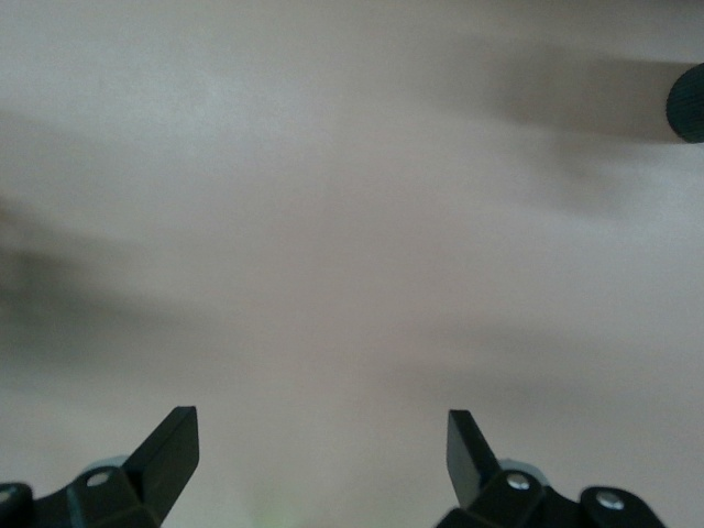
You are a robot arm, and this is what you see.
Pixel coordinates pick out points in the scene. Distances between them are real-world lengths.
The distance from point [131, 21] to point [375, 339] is 21 inches.
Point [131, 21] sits 21 inches from the camera.
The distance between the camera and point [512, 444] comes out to 24 inches.
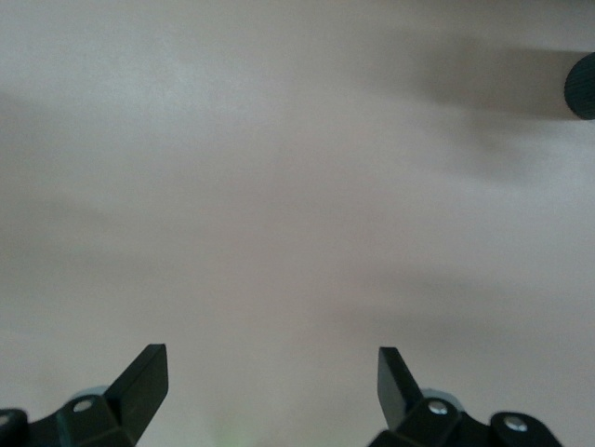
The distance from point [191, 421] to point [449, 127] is 26 inches.
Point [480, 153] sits 22 inches from the camera.
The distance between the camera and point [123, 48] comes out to 21 inches.
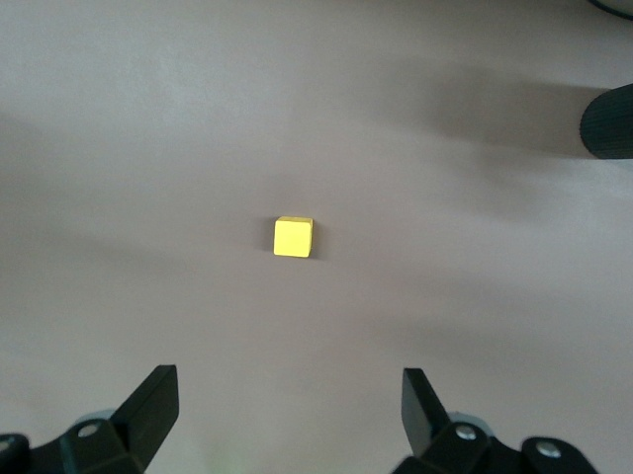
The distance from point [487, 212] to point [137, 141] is 21 inches.
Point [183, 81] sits 22 inches from the camera.
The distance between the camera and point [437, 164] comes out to 22 inches.
